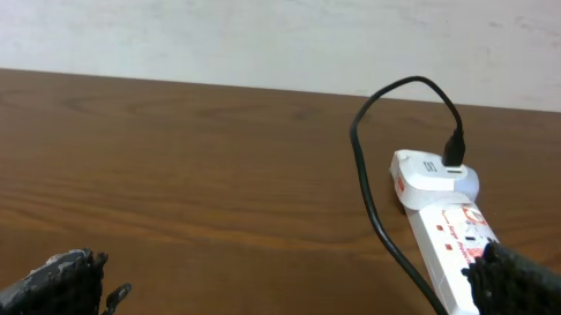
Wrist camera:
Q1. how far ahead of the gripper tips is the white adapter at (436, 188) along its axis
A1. Approximately 21.3 cm.

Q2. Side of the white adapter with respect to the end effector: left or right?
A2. Right, no doubt.

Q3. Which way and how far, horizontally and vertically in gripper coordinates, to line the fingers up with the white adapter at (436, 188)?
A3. You'd move 13.6 cm right and 9.8 cm down.

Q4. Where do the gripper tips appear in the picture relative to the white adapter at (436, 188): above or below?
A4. In the picture, the gripper tips are below the white adapter at (436, 188).

